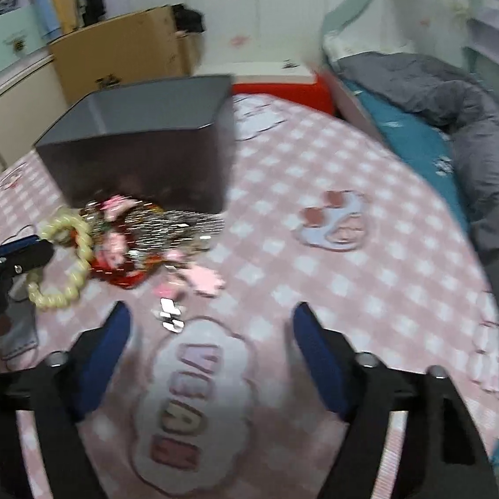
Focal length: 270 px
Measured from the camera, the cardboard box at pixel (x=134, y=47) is 775 millimeters away.
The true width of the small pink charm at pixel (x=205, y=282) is 15 millimeters.
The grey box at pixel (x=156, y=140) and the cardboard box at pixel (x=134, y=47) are 913 millimeters apart.
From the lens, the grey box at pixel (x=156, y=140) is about 149 millimeters away.
